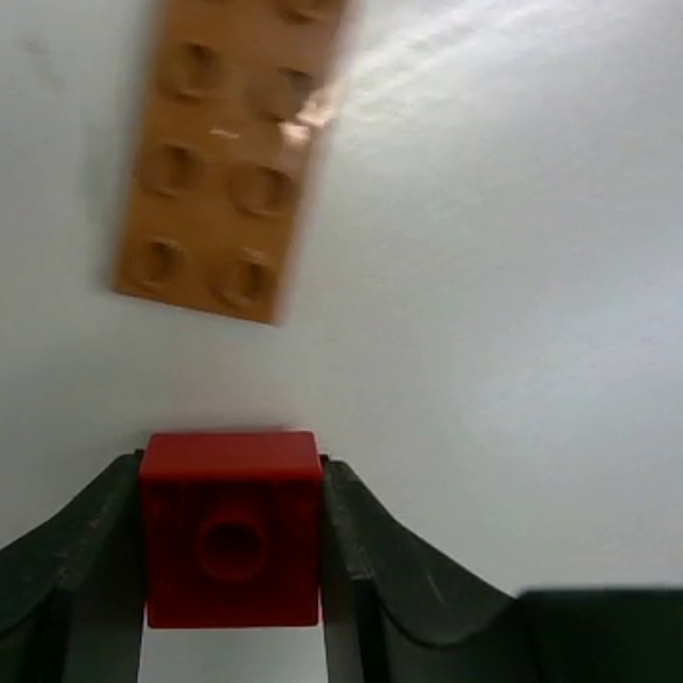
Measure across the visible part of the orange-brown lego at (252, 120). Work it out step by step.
Real size ~ 3.2 cm
Endpoints: (148, 100), (319, 134)
Apparent size = sqrt((319 - 148)**2 + (134 - 100)**2) = 174 px
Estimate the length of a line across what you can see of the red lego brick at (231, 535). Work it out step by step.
Real size ~ 3.5 cm
Endpoints: (230, 434), (233, 626)
Apparent size = sqrt((233 - 230)**2 + (626 - 434)**2) = 192 px
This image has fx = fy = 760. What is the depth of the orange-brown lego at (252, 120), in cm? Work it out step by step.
Depth = focal length * real size / apparent size = 760 * 3.2 / 174 = 14.0 cm
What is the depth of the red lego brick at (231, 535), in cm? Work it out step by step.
Depth = focal length * real size / apparent size = 760 * 3.5 / 192 = 13.9 cm
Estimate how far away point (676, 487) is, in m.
0.17
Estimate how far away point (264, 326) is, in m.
0.15
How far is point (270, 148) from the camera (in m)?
0.14
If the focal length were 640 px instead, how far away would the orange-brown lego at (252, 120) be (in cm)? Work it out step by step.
Depth = focal length * real size / apparent size = 640 * 3.2 / 174 = 11.8 cm
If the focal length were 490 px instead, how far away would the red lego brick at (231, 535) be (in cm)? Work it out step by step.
Depth = focal length * real size / apparent size = 490 * 3.5 / 192 = 8.9 cm
